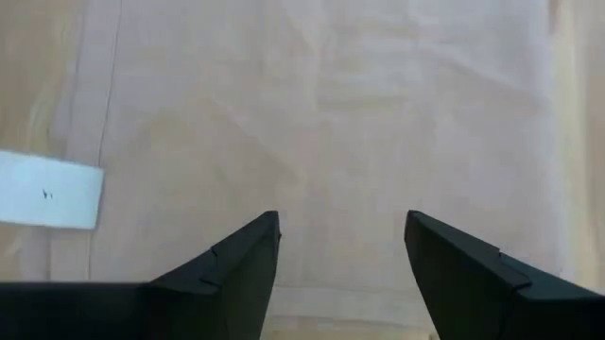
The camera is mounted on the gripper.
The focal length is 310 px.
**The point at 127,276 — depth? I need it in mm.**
130 mm

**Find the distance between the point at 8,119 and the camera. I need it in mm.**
132 mm

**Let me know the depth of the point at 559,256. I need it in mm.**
153 mm

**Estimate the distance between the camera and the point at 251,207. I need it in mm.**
139 mm

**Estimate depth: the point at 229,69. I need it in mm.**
145 mm

